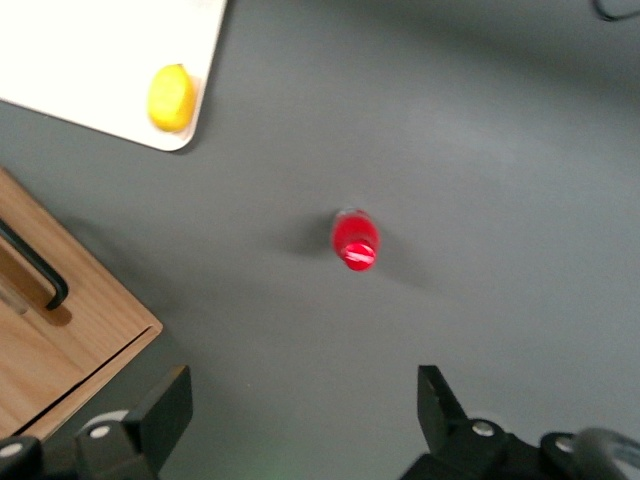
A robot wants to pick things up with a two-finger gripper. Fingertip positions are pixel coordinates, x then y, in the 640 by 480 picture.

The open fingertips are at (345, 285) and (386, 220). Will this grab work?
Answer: Yes

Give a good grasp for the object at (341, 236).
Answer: [[325, 251], [383, 234]]

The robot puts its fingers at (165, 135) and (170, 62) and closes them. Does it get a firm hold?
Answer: Yes

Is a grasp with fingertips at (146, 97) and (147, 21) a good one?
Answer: No

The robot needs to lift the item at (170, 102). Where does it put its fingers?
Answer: [[171, 136], [181, 64]]

